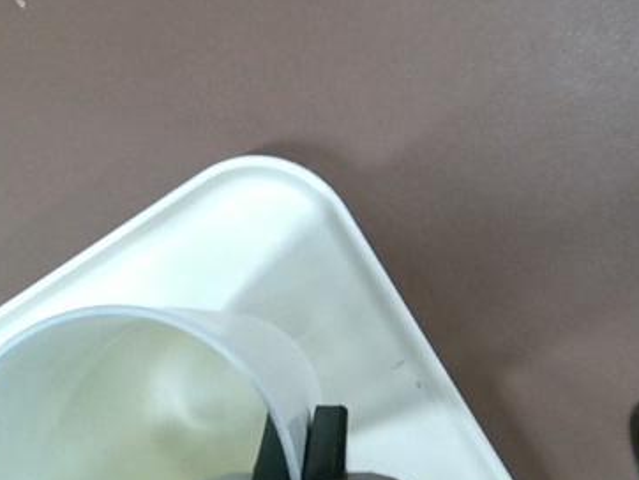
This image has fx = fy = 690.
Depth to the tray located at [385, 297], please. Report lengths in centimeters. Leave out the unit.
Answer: 21.5
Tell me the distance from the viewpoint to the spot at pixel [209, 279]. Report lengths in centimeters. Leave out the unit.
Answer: 22.9
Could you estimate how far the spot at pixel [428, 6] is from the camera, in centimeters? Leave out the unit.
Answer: 20.8
